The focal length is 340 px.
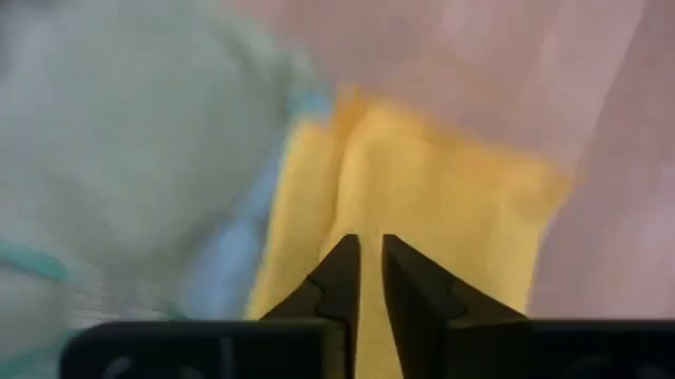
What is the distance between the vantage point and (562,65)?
0.636 feet

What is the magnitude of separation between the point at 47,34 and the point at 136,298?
14.1cm

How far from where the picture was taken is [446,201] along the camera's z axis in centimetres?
15.4

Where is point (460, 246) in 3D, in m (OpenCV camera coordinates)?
(0.054, 0.024, 0.153)

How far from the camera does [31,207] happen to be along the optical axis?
0.162m

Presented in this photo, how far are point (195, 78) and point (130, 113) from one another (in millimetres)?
37

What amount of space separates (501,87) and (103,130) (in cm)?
21.1

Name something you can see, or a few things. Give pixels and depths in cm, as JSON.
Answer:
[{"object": "yellow towel", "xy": [422, 221], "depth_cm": 15.0}]

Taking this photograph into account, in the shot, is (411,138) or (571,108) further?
(571,108)

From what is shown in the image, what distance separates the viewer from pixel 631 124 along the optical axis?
7.59 inches

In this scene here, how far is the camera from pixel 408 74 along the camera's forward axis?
0.186m

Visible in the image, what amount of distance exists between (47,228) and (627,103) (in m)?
0.314

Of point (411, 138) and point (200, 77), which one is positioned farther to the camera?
point (200, 77)

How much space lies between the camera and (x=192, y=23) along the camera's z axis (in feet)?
0.589

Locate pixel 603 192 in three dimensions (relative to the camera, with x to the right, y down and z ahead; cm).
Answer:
(14.6, 0.0, 18.7)

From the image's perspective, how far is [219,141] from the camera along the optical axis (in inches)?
6.85

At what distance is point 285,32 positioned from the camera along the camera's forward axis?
184 millimetres
